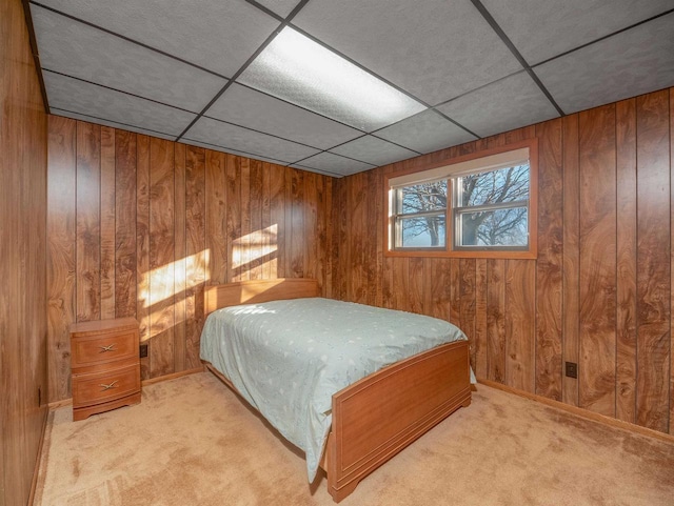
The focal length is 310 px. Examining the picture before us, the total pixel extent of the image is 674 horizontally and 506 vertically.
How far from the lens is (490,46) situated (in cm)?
162

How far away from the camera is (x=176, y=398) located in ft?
8.68

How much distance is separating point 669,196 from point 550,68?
1.21 m

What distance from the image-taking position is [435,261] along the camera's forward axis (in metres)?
3.27

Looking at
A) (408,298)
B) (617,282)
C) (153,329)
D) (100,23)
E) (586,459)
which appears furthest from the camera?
(408,298)

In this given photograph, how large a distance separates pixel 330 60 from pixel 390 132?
45.0 inches

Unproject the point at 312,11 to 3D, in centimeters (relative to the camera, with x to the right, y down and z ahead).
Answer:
(-11, -109, 138)

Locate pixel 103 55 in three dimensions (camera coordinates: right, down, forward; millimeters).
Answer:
(-1300, -1103, 1701)

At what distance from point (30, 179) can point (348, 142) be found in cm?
236

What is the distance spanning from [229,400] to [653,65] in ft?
12.2

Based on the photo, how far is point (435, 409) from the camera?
2.19 m

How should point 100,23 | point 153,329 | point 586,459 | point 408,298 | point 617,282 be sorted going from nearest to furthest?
point 100,23 → point 586,459 → point 617,282 → point 153,329 → point 408,298

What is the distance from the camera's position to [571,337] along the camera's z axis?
2.44 metres

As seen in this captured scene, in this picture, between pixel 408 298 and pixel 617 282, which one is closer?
pixel 617 282

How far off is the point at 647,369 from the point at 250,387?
2.81m

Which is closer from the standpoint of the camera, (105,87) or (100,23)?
(100,23)

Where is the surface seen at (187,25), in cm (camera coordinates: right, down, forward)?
(-72, -110, 147)

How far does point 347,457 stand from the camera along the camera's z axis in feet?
5.30

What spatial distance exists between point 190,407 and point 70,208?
6.34ft

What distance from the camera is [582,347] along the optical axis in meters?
2.38

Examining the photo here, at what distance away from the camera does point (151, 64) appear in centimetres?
178

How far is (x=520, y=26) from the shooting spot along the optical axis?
1479 millimetres
